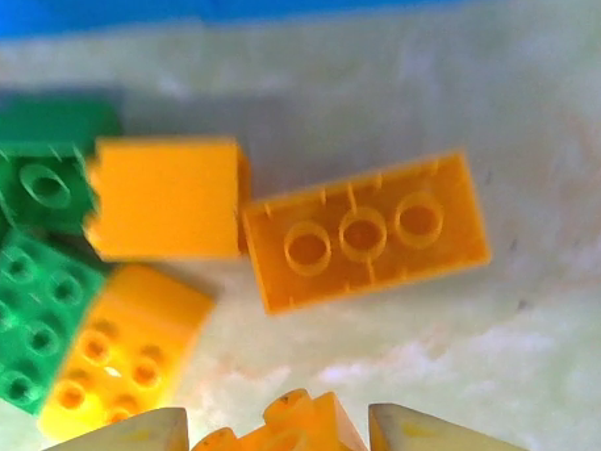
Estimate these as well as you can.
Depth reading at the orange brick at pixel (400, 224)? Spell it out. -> Six inches
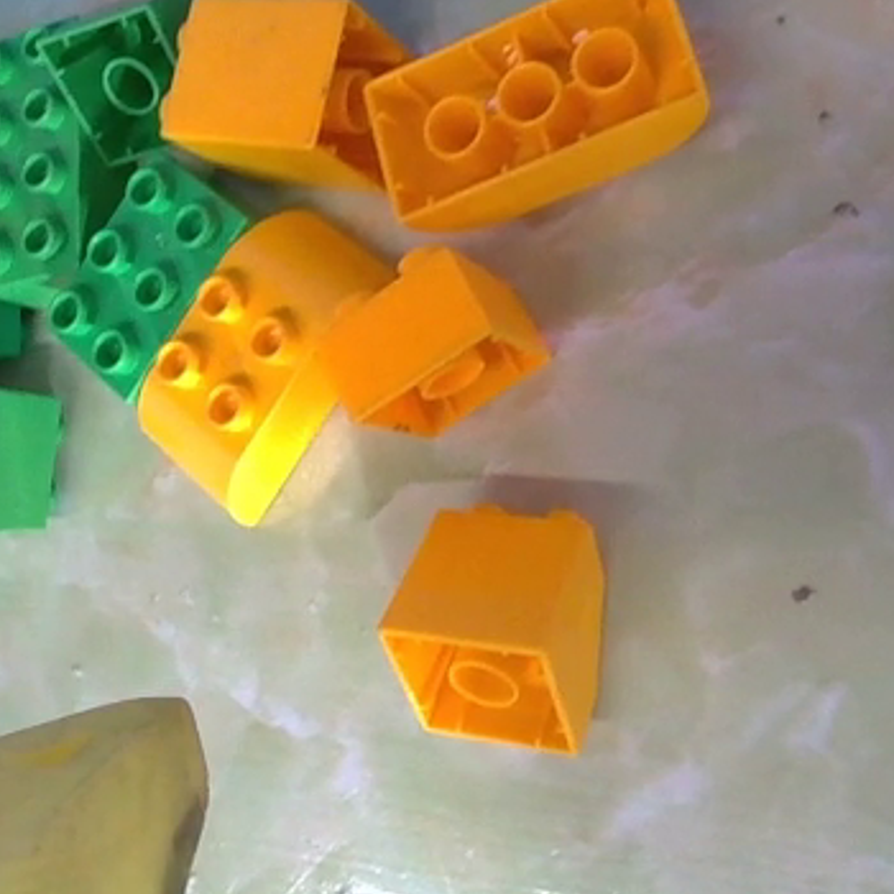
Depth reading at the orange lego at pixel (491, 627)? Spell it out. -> Seven inches
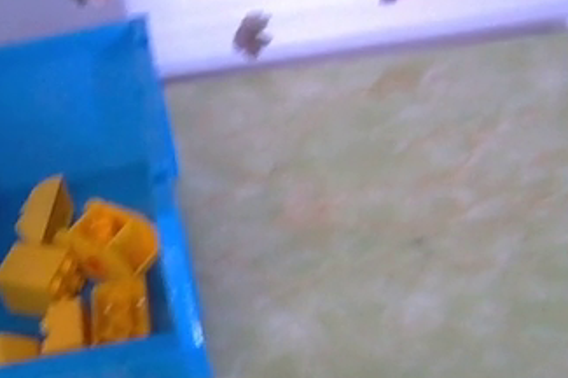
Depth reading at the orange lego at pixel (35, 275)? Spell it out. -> Sixteen inches
